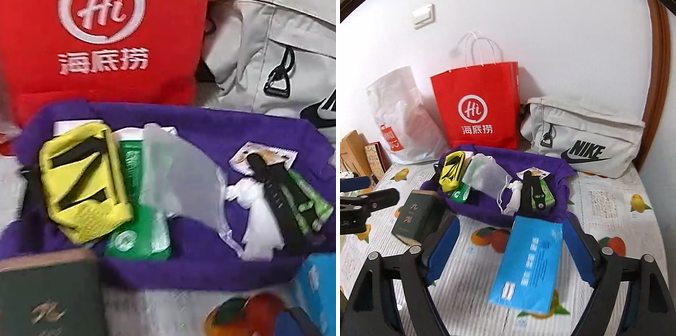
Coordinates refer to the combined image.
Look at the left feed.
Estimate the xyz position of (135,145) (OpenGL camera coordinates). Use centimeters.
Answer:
(-3.2, 2.2, -36.7)

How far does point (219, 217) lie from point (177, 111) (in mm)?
142

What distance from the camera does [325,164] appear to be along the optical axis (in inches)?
16.35

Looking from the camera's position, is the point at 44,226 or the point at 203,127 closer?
the point at 44,226

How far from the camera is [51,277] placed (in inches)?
9.89

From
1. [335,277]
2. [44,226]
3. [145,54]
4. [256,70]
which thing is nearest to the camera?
[335,277]

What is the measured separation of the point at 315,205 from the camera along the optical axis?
0.375 metres

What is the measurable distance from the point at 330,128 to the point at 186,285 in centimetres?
29.6

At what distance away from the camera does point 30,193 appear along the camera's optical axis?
0.336 metres

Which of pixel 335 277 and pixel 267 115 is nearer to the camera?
pixel 335 277

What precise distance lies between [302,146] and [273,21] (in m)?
0.155

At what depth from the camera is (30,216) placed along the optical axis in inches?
12.77

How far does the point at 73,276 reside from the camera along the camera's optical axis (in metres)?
0.255

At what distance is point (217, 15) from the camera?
0.448m

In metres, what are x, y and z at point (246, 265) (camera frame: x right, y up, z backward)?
(0.067, -0.081, -0.308)

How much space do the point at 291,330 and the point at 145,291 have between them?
0.235m

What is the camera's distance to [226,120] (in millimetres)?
454
